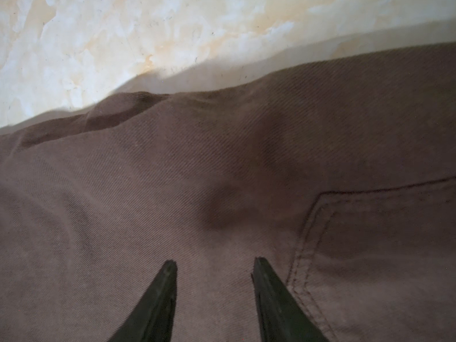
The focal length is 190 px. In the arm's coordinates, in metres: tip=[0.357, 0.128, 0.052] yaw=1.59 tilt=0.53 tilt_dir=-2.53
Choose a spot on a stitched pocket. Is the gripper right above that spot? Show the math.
Stitched pocket: at (389, 236)
Going straight down, the gripper lands at: (227, 250)
Gap right in the image ≈ 0.083 m
Gap up in the image ≈ 0.018 m
Image right, in the arm's axes = (cos(yaw), sin(yaw)) = (cos(1.59), sin(1.59)) = (-0.019, 1.000)
Image up, in the arm's axes = (-sin(yaw), cos(yaw)) = (-1.000, -0.019)
Move = gap right · image right + gap up · image up = 0.083 · (-0.019, 1.000) + 0.018 · (-1.000, -0.019) = (-0.020, 0.083) m
Target = tip + move = (0.357, 0.128) + (-0.020, 0.083) = (0.337, 0.211) m
Length of the move = √((-0.020)² + 0.083²) = 0.085 m
Lined up (within 0.02 m)? 0.085 ≥ 0.02, so no
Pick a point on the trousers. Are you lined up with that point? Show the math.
Trousers: at (234, 161)
Going straight down, the gripper lands at: (227, 250)
Gap right in the image ≈ 0.007 m
Gap up in the image ≈ 0.053 m
Image right, in the arm's axes = (cos(yaw), sin(yaw)) = (cos(1.59), sin(1.59)) = (-0.019, 1.000)
Image up, in the arm's axes = (-sin(yaw), cos(yaw)) = (-1.000, -0.019)
Move = gap right · image right + gap up · image up = 0.007 · (-0.019, 1.000) + 0.053 · (-1.000, -0.019) = (-0.053, 0.006) m
Target = tip + move = (0.357, 0.128) + (-0.053, 0.006) = (0.304, 0.134) m
Length of the move = √((-0.053)² + 0.006²) = 0.053 m
Lined up (within 0.02 m)? 0.053 ≥ 0.02, so no
